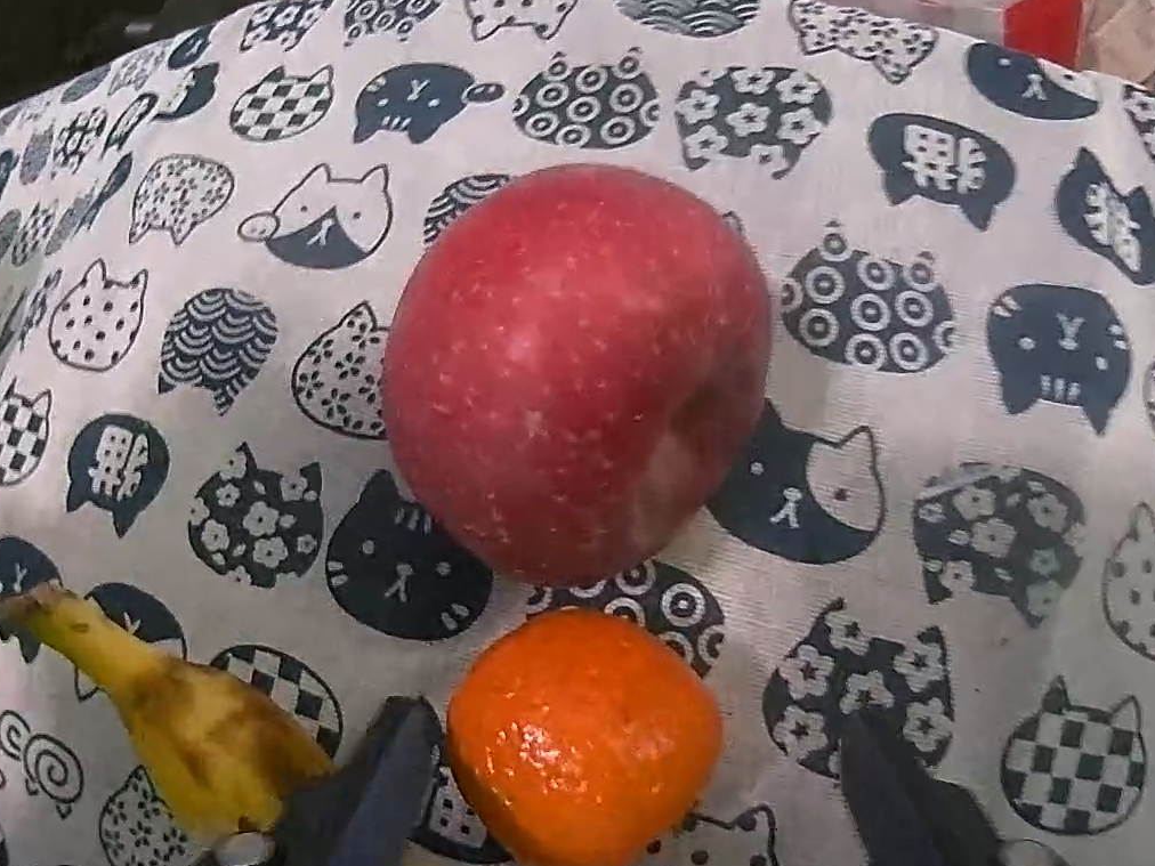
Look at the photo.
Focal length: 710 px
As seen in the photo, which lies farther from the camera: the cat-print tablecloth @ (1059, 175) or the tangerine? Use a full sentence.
Of the cat-print tablecloth and the tangerine, the one with the larger depth is the cat-print tablecloth.
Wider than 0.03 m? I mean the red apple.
yes
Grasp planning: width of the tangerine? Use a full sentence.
The width across the tangerine works out to 0.043 m.
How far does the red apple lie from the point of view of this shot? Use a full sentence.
The distance between the lens and the red apple is 0.094 m.
